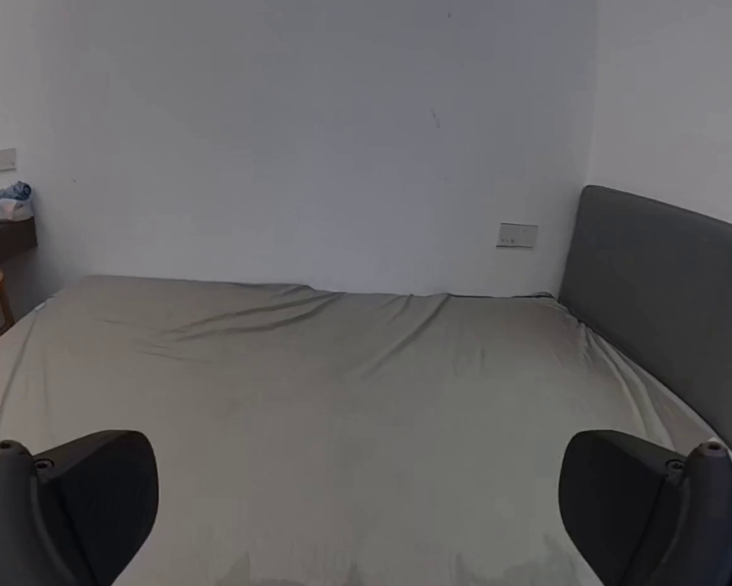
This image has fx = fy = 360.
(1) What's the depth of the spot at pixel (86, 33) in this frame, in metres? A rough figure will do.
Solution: 0.82 metres
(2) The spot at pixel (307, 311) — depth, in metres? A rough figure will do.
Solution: 1.15 metres
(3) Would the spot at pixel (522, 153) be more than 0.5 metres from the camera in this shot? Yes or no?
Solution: Yes
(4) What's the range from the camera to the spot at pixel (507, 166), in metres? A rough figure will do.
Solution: 1.22 metres
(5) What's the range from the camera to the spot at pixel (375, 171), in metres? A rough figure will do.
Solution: 1.19 metres
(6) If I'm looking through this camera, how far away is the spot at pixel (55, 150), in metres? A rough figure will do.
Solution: 0.98 metres
